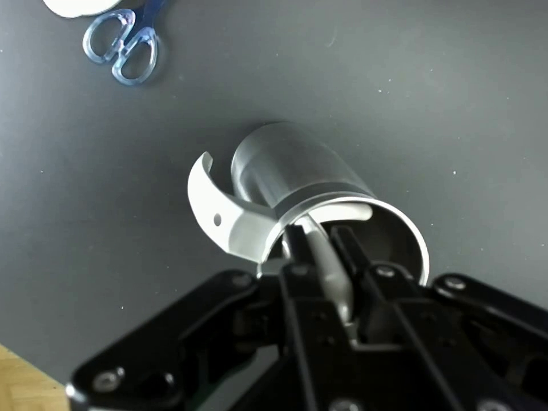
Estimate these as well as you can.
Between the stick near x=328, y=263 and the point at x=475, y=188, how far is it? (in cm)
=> around 38.3 centimetres
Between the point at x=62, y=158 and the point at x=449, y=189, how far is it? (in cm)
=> around 40.3 centimetres
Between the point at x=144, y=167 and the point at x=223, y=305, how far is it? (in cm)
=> around 33.4 centimetres
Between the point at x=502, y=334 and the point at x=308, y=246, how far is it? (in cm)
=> around 6.3 centimetres
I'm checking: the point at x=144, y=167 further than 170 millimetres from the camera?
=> yes
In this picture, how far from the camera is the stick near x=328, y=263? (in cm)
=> around 14.5 centimetres
